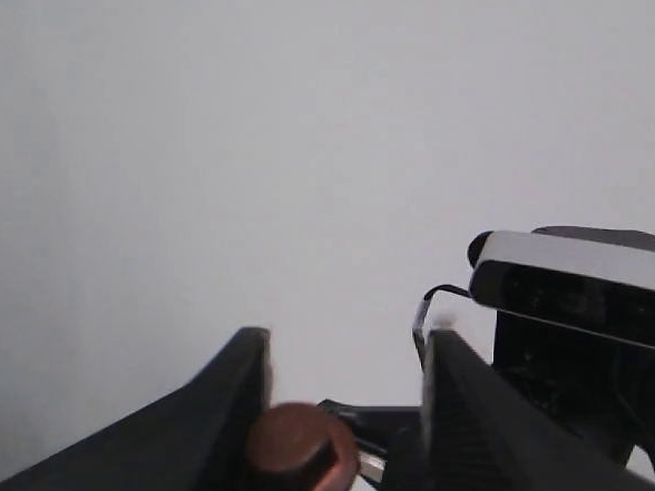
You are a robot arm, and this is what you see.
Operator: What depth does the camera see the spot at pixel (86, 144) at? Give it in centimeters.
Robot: Roughly 86.1 centimeters.
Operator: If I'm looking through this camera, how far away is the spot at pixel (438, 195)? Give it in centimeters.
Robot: Roughly 64.2 centimeters.
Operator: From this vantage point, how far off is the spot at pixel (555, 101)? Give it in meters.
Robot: Roughly 0.566 meters.
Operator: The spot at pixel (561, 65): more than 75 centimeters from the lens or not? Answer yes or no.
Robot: No.
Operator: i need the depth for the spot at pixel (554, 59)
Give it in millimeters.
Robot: Roughly 558 millimeters.
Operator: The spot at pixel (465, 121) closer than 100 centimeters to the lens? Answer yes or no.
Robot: Yes.
